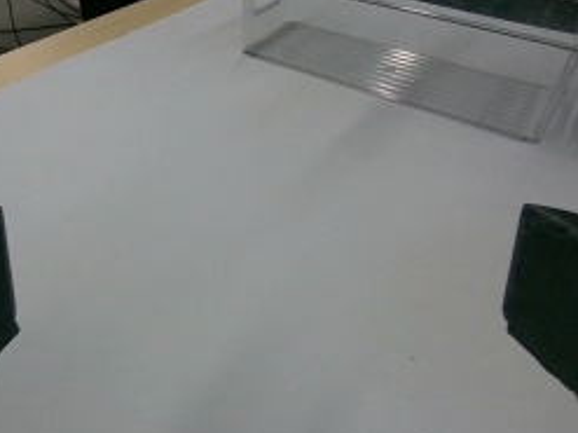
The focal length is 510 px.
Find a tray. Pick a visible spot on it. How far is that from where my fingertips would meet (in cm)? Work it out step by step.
Where the fingertips would meet: at (261, 219), depth ~ 11.4 cm
Tray: at (424, 33), depth ~ 37.7 cm
Forward = object depth - fingertip depth = 37.7 - 11.4 = 26.3 cm
Right of the fingertips ~ 14.5 cm
Down from the fingertips ~ -12.1 cm
Straight-line distance = sqrt(forward**2 + right**2 + down**2) = sqrt(26.3**2 + 14.5**2 + (-12.1)**2) = 32.4 cm
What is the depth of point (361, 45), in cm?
43.1
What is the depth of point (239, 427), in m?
0.201
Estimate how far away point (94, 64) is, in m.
0.451
